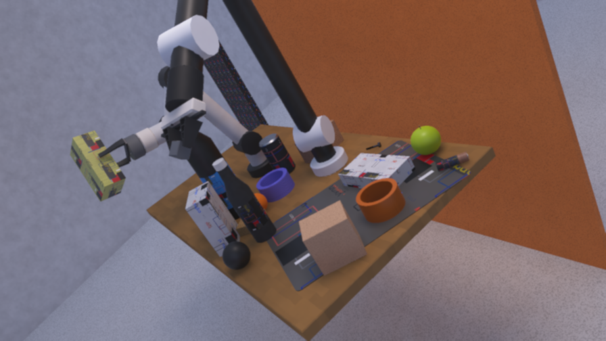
- Which lies at the greater depth: the spot at pixel (353, 218) or the spot at pixel (384, 126)?
= spot at pixel (384, 126)
- Which lies at the greater depth: the spot at pixel (596, 84) or the box at (212, 217)?
= spot at pixel (596, 84)
- Camera distance of the ball at (236, 255) (cm)? Digits only.
= 113.9
- What's the z-distance of the spot at pixel (490, 19) from the camera (cm)? Digits only.
= 119.4
- Find the depth of the spot at pixel (239, 194). I need it in cm. Digits only.
= 117.3
- The ball at (236, 255) is how far from the box at (212, 217) (cm)? Digits only.
= 14.2
- How far away from the viewer does the spot at pixel (453, 166) sit (cm)? Digits only.
= 109.5
